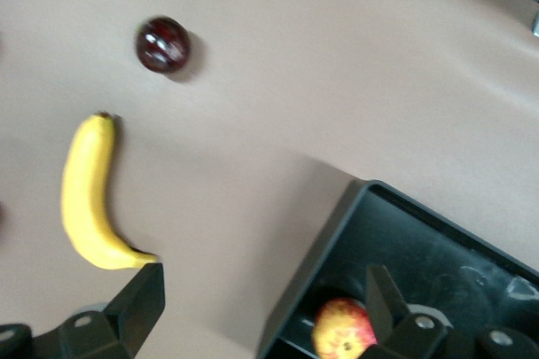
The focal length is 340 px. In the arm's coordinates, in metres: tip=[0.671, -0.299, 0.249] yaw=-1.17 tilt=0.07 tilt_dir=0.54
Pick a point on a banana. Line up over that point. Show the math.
Banana: at (95, 241)
Spot straight below the gripper: (280, 200)
Error right in the picture ≈ -0.213 m
Error up in the picture ≈ -0.039 m
Picture right, in the arm's axes = (cos(yaw), sin(yaw)) = (cos(-1.17), sin(-1.17)) = (0.390, -0.921)
Picture up, in the arm's axes = (-sin(yaw), cos(yaw)) = (0.921, 0.390)
Move = error right × picture right + error up × picture up = -0.213 × (0.390, -0.921) + (-0.039) × (0.921, 0.390) = (-0.119, 0.181) m
Target = tip + move = (0.671, -0.299) + (-0.119, 0.181) = (0.552, -0.118) m
Distance to move = √((-0.119)² + 0.181²) = 0.217 m
Lined up before the move (within 0.02 m)? 0.217 ≥ 0.02, so no
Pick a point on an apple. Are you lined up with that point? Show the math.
Apple: at (341, 334)
Spot straight below the gripper: (280, 200)
Error right in the picture ≈ 0.063 m
Error up in the picture ≈ -0.131 m
Picture right, in the arm's axes = (cos(yaw), sin(yaw)) = (cos(-1.17), sin(-1.17)) = (0.390, -0.921)
Picture up, in the arm's axes = (-sin(yaw), cos(yaw)) = (0.921, 0.390)
Move = error right × picture right + error up × picture up = 0.063 × (0.390, -0.921) + (-0.131) × (0.921, 0.390) = (-0.096, -0.109) m
Target = tip + move = (0.671, -0.299) + (-0.096, -0.109) = (0.575, -0.408) m
Distance to move = √((-0.096)² + (-0.109)²) = 0.145 m
Lined up (within 0.02 m)? 0.145 ≥ 0.02, so no
